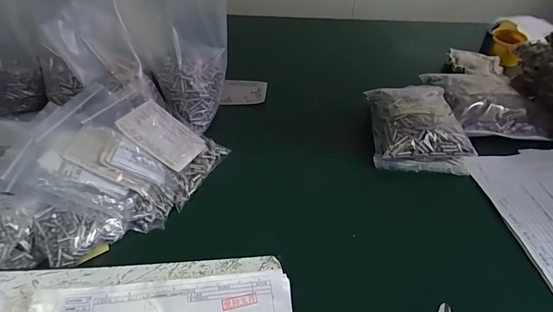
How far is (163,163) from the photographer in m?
0.49

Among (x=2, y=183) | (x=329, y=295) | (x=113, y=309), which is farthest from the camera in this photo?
(x=329, y=295)

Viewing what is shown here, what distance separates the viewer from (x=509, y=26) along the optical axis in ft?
2.68

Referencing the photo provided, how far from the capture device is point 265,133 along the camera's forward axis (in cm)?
75.5

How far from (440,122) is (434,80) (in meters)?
0.21

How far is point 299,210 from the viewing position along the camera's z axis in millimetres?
718

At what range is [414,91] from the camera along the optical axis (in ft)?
2.05

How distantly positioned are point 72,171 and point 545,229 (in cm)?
61.8

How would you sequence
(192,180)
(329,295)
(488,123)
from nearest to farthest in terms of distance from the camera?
(192,180), (488,123), (329,295)

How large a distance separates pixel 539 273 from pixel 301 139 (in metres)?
0.44

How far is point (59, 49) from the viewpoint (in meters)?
0.53

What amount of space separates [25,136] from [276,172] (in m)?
0.45

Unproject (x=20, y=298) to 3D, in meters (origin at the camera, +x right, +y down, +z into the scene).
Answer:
(-0.237, 0.132, 0.317)

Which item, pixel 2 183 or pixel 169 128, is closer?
pixel 2 183

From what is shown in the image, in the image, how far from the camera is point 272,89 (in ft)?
2.45

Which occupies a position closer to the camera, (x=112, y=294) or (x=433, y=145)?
(x=112, y=294)

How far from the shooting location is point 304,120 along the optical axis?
2.352ft

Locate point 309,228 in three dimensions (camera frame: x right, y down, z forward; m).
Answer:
(0.069, 0.148, 0.708)

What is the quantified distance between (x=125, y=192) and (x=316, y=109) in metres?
0.40

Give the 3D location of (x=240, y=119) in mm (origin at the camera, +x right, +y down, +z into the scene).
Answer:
(-79, -79, 752)

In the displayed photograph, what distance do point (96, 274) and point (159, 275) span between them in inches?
2.42

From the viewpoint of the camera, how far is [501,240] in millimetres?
464

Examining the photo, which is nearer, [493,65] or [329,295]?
[329,295]
